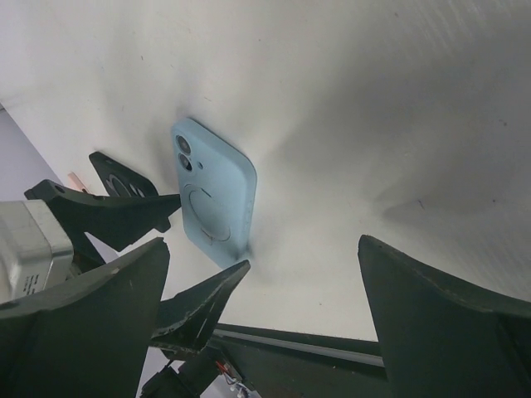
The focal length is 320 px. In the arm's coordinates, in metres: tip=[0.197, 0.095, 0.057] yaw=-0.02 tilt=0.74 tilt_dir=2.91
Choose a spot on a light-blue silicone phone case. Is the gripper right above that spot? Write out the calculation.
Light-blue silicone phone case: pixel (216, 174)
Going straight down, the gripper lands at: (323, 191)
Gap right in the picture ≈ -0.078 m
Gap up in the picture ≈ -0.022 m (measured in the arm's xy plane; from this camera angle, the point appears above the landing spot)
Picture right, in the arm's axes = (cos(yaw), sin(yaw)) = (cos(-0.02), sin(-0.02)) = (1.000, -0.020)
Picture up, in the arm's axes = (-sin(yaw), cos(yaw)) = (0.020, 1.000)
Move = gap right × picture right + gap up × picture up = -0.078 × (1.000, -0.020) + (-0.022) × (0.020, 1.000) = (-0.078, -0.020) m
Goal = tip + move = (0.197, 0.095) + (-0.078, -0.020) = (0.119, 0.075) m
Length of the move = √((-0.078)² + (-0.020)²) = 0.081 m
Lined up (within 0.02 m)? 0.081 ≥ 0.02, so no
